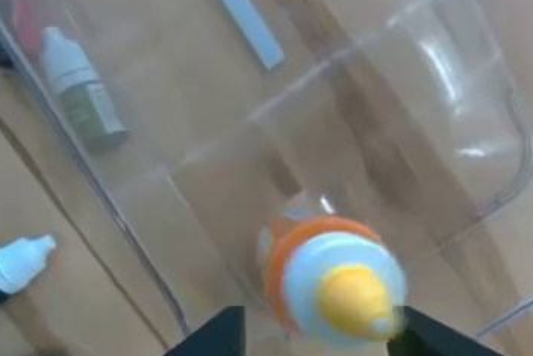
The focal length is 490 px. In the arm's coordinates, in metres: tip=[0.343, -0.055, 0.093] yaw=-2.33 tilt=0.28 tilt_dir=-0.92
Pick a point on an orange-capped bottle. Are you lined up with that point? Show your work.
Orange-capped bottle: at (332, 287)
Going straight down, the gripper lands at: (329, 334)
Gap right in the image ≈ 0.000 m
Gap up in the image ≈ 0.012 m
Image right, in the arm's axes = (cos(yaw), sin(yaw)) = (cos(-2.33), sin(-2.33)) = (-0.688, -0.725)
Image up, in the arm's axes = (-sin(yaw), cos(yaw)) = (0.725, -0.688)
Move = gap right × image right + gap up × image up = 0.000 × (-0.688, -0.725) + 0.012 × (0.725, -0.688) = (0.009, -0.008) m
New position = tip + move = (0.343, -0.055) + (0.009, -0.008) = (0.352, -0.063) m
Length of the move = √(0.009² + (-0.008)²) = 0.012 m
Lined up (within 0.02 m)? 0.012 < 0.02, so yes
